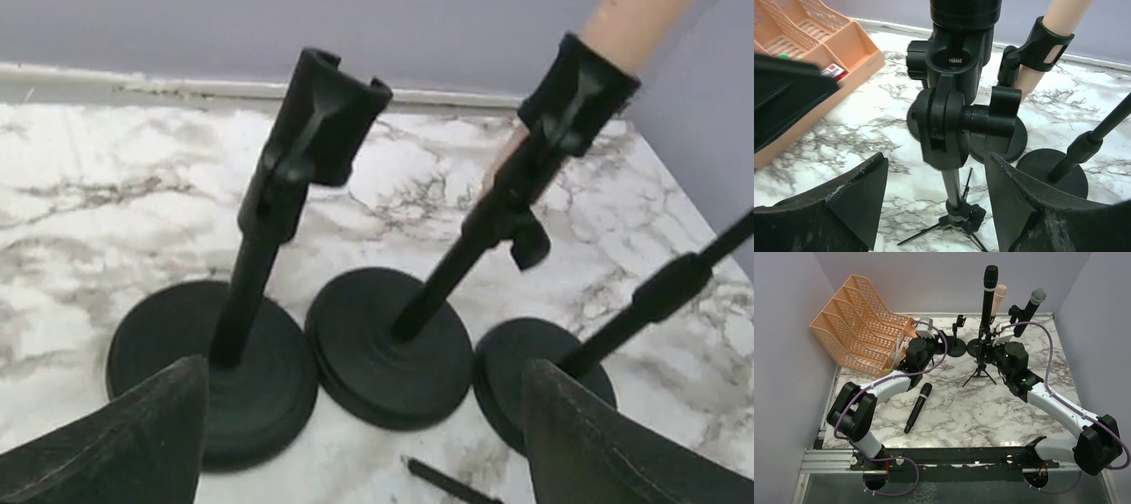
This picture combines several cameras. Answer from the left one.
Q: lateral offset of the empty stand at (x=260, y=246) from the end effector's fingertips. -> 2 inches left
The empty stand at (x=260, y=246) — how far ahead of the fingertips along the approach axis? -> 4 inches
